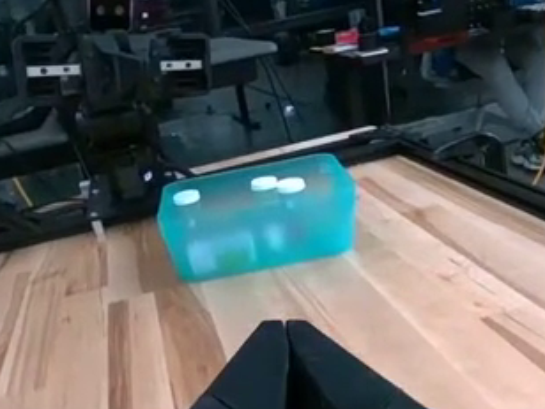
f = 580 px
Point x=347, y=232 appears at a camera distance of 52.5 cm.
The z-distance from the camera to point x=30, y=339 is 46.7 cm.
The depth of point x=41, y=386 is 39.8 cm.
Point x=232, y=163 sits 86.6 cm from the camera.
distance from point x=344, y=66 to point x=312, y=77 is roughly 98.9 cm
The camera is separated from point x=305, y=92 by 371.2 cm.
